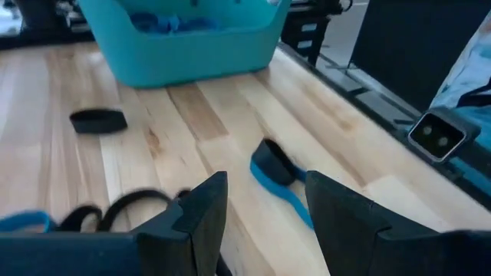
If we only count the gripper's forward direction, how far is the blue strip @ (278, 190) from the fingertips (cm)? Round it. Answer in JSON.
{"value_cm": 10}
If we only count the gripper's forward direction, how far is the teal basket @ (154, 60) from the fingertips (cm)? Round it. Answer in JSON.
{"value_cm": 22}
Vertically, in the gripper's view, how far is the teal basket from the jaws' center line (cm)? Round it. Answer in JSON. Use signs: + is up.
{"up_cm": 4}
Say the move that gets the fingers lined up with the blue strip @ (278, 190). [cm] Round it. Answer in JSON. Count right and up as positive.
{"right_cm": 2, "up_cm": -7}
